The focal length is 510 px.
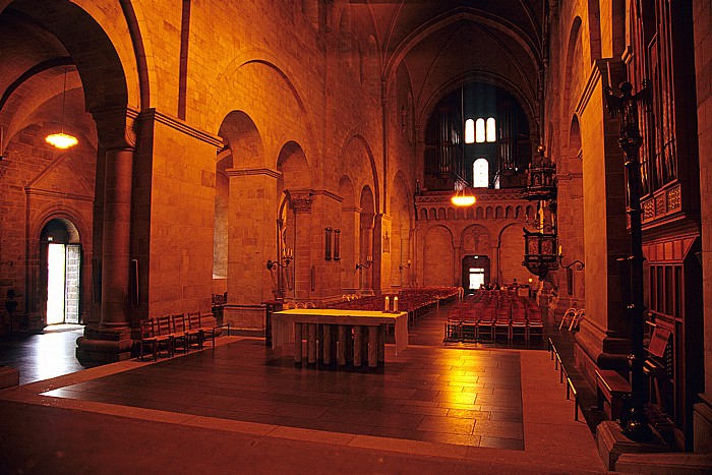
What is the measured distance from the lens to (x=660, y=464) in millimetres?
3408

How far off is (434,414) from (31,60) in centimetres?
1061

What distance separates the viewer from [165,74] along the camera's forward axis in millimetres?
8922

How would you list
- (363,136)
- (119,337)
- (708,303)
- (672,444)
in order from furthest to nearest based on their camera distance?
(363,136) → (119,337) → (672,444) → (708,303)

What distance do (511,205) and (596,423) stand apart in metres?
25.2

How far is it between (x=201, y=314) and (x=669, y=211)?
313 inches

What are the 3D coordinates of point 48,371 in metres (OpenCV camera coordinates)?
(-4.38, 1.91, 7.29)

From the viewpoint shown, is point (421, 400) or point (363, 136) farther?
point (363, 136)

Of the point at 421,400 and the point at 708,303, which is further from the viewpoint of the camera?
the point at 421,400

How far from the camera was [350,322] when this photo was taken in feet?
24.4

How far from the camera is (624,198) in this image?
6.25 meters

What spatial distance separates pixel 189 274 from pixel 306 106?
23.6 ft

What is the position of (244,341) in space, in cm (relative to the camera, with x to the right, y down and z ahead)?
(-219, 204, 1008)

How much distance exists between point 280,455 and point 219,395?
212 cm

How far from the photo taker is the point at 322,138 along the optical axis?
16.0 metres

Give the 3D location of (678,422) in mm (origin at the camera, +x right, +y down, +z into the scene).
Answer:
(2542, 1457, 4035)

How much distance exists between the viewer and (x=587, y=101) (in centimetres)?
734

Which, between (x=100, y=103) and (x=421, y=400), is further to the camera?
(x=100, y=103)

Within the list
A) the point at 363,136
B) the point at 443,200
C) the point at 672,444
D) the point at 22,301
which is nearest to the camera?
the point at 672,444

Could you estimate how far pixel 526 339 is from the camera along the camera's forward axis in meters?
10.3

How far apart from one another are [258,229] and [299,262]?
3057mm

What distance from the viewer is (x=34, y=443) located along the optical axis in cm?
410

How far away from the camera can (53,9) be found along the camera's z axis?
24.6 ft
